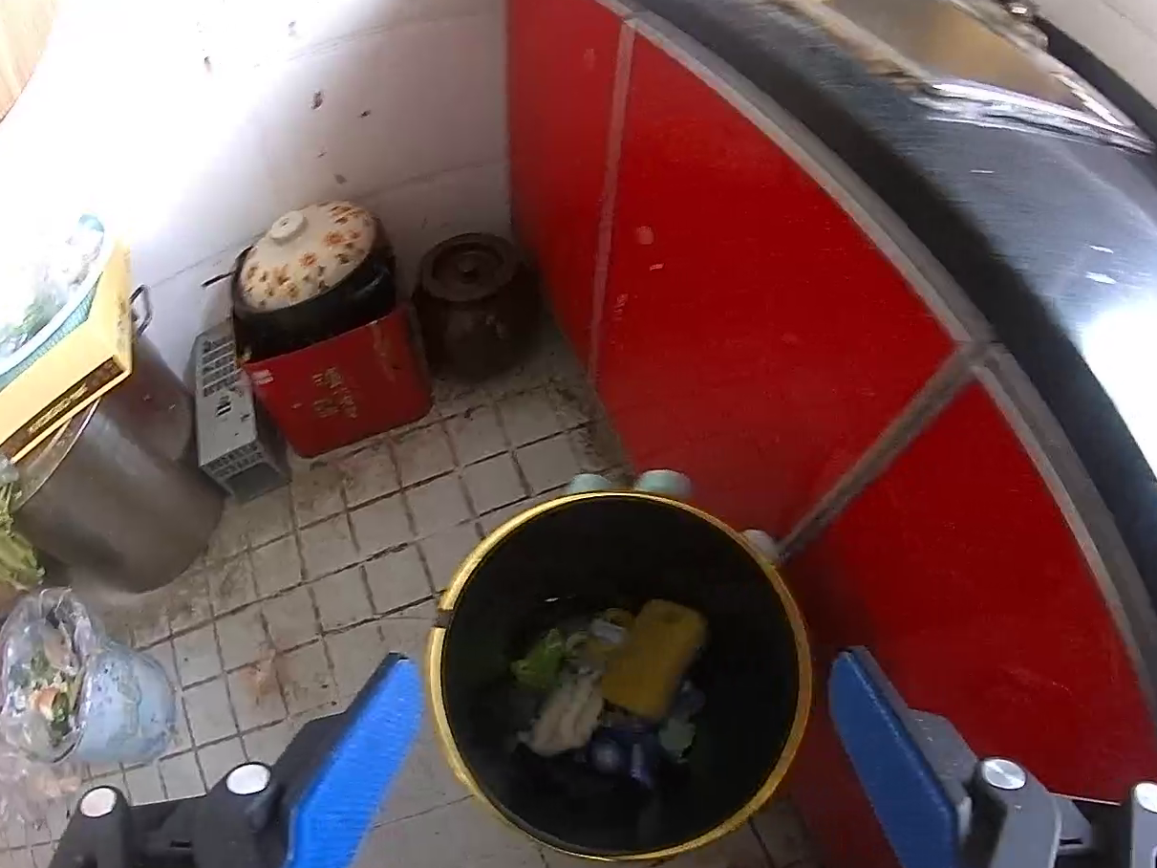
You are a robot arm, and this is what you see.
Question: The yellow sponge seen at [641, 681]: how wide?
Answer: 6 centimetres

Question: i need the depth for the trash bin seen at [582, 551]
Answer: 47 centimetres

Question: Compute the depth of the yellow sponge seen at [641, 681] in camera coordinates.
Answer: 49 centimetres

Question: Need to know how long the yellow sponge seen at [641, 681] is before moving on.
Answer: 10 centimetres

